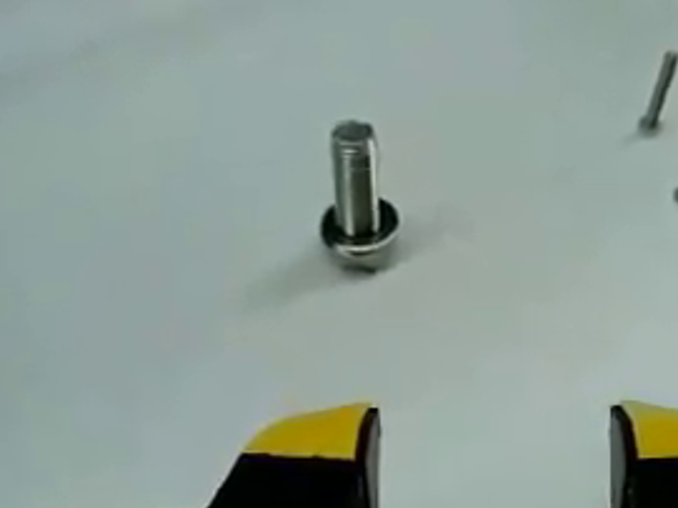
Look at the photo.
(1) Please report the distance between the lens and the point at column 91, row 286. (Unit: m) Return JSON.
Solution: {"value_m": 0.258}
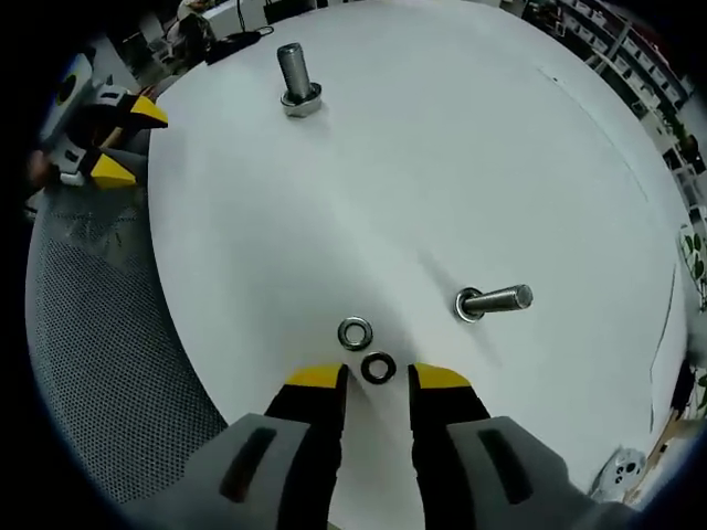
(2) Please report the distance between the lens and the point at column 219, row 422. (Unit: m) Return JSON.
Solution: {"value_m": 0.114}
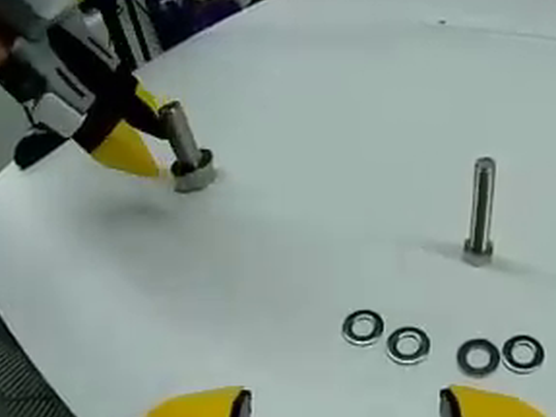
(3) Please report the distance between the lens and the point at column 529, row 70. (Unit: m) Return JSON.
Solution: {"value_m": 0.342}
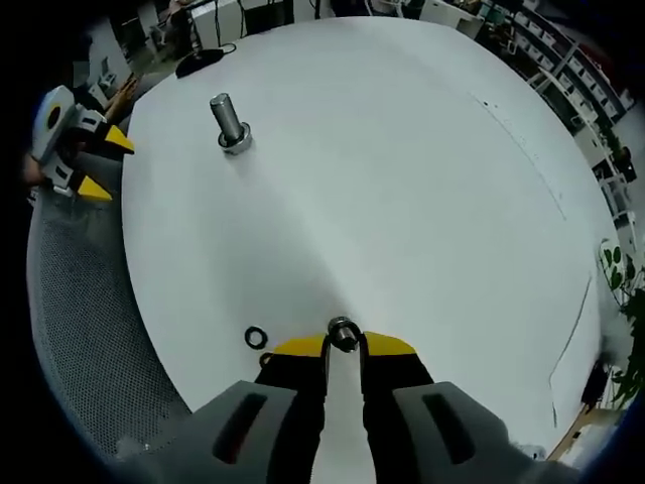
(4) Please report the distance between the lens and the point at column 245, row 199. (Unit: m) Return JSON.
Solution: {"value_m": 0.179}
